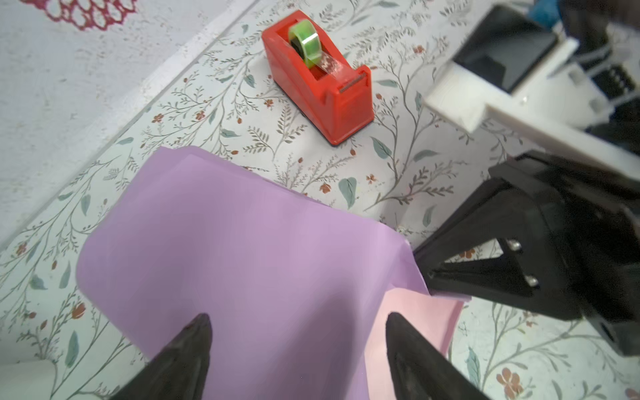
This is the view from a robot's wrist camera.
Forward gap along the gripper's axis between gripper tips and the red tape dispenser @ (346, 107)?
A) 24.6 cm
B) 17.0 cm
B)
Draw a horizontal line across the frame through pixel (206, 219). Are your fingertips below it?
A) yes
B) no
A)
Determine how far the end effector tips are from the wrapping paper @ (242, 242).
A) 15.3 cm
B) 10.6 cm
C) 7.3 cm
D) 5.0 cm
C)
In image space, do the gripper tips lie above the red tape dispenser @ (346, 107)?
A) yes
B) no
B)
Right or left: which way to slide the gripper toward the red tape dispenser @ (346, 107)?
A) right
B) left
A)
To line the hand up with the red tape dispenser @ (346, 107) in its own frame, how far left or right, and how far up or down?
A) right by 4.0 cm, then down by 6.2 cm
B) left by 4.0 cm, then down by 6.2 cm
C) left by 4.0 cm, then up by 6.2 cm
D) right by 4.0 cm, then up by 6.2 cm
D)
